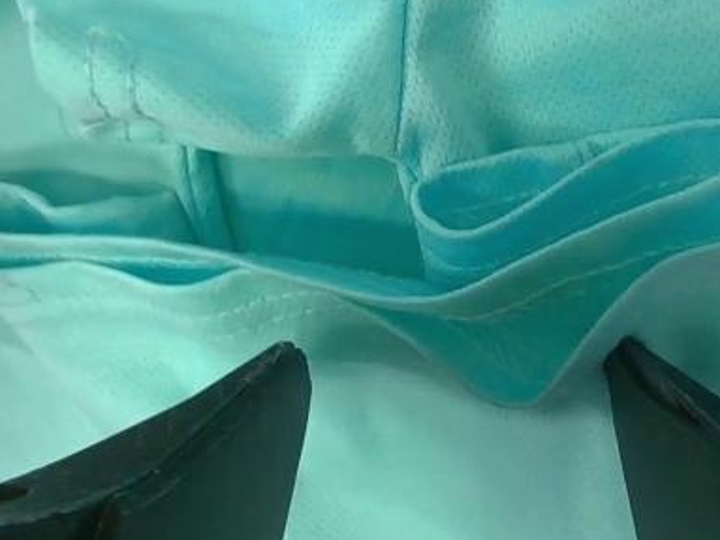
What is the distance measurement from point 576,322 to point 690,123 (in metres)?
0.039

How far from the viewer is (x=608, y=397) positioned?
141mm

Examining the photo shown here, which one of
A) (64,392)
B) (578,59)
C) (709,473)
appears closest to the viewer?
(709,473)

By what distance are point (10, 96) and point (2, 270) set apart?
0.132 ft

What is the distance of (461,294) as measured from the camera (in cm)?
12.5

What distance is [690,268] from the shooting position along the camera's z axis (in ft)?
0.362

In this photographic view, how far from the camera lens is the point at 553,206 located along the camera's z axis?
0.119 m

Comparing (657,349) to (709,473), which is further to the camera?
(657,349)

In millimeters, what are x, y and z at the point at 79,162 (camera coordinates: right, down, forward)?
(-64, -25, 181)

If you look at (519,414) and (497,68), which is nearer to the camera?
(497,68)

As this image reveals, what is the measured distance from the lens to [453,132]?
0.127 meters

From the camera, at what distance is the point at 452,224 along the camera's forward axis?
13.1 centimetres

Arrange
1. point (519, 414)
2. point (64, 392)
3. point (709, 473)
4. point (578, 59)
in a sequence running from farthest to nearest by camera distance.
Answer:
point (64, 392)
point (519, 414)
point (578, 59)
point (709, 473)

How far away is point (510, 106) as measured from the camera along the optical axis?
4.96 inches

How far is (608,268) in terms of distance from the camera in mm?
118

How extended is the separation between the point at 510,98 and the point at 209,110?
54 mm

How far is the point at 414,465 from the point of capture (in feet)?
0.556

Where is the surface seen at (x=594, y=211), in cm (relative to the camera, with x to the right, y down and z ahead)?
(3.9, -1.0, 11.9)

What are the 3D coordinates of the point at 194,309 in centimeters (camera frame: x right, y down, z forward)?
(-3.4, 0.8, 16.0)

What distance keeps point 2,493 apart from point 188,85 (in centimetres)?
8.2

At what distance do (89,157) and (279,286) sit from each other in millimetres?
63

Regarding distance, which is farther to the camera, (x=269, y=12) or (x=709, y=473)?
(x=269, y=12)

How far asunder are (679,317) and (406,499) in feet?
0.275
